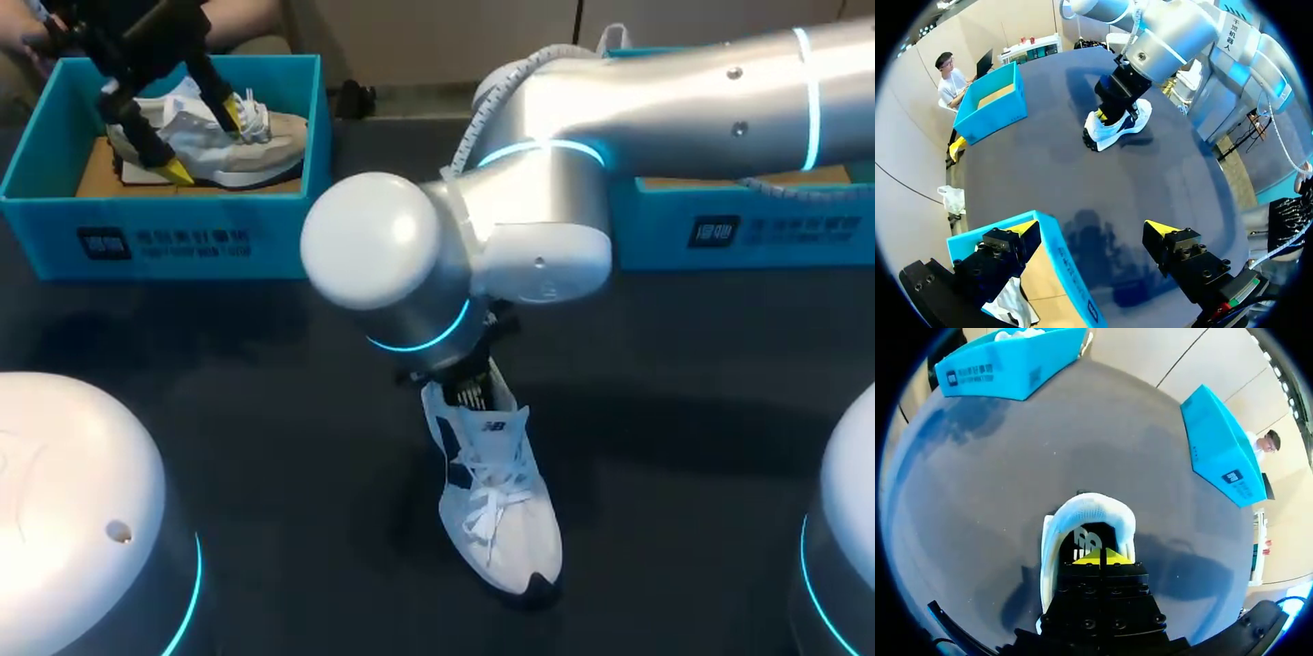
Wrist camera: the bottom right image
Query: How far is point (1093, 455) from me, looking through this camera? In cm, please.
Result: 22.1
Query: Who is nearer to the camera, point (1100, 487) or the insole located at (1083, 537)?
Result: insole located at (1083, 537)
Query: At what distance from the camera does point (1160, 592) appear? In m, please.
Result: 0.193
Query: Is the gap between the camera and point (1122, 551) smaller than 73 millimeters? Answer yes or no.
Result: No
